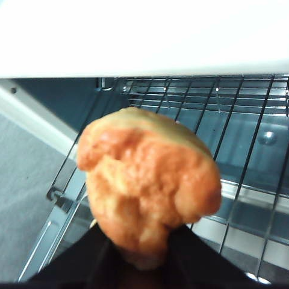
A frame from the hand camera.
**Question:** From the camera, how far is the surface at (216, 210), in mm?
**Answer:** 88

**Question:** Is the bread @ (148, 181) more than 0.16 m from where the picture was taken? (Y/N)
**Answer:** N

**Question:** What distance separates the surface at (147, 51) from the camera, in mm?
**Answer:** 104

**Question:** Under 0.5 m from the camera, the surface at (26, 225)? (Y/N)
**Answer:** Y

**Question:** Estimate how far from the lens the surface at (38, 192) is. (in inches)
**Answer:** 16.1

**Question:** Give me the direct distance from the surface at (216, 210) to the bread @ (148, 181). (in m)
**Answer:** 0.026

